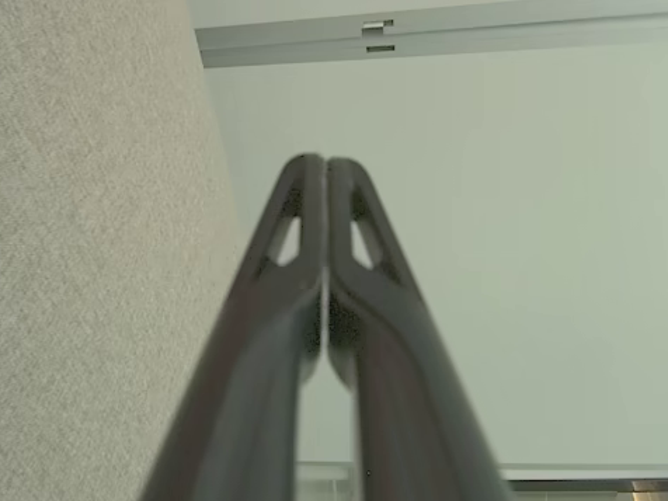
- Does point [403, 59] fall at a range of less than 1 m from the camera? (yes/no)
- yes
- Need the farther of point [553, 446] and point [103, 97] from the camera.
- point [553, 446]
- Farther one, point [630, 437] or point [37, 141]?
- point [630, 437]
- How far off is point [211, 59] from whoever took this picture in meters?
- 0.79 m
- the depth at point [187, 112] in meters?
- 0.38 m
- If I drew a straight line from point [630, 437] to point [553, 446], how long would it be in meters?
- 0.13 m
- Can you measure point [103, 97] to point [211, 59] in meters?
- 0.54 m
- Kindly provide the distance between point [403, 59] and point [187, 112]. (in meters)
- 0.46 m
